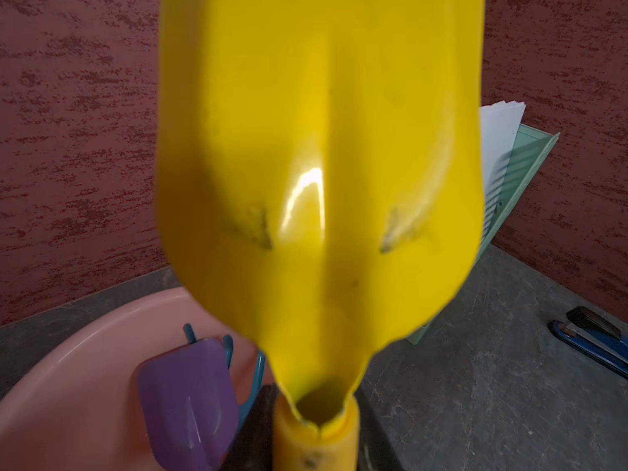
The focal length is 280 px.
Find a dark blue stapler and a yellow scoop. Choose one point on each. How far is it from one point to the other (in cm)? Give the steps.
Dark blue stapler: pixel (612, 352), depth ≈ 46.8 cm
Yellow scoop: pixel (320, 163), depth ≈ 5.5 cm
Offset across the image ≈ 54.1 cm
Depth offset = 46.8 - 5.5 = 41.3 cm
Distance = √(offset across the image² + depth offset²) = √(54.1² + 41.3²) = 68.1 cm
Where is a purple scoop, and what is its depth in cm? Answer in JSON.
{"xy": [191, 404], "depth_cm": 22.7}
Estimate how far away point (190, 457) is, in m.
0.214
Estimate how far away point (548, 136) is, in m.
0.482
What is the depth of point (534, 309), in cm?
54.7
